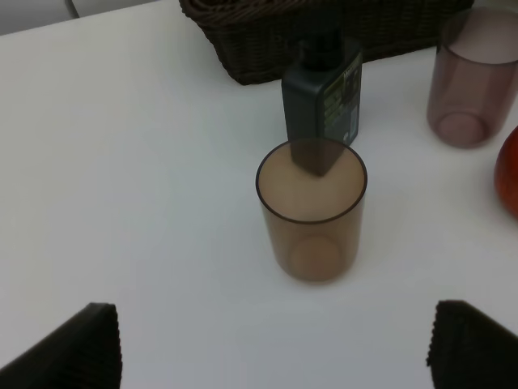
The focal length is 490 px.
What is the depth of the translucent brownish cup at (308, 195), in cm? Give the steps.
Actual span ≈ 10.6 cm
Edges: (297, 278), (317, 138)
Span in pixels = √((317 − 297)² + (278 − 138)²) = 141 px
Distance from the camera = focal length × actual span / span in pixels = 490 × 10.6 / 141 = 36.8 cm
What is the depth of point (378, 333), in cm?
34.9
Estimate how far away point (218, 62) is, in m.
0.553
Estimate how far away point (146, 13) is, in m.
0.629
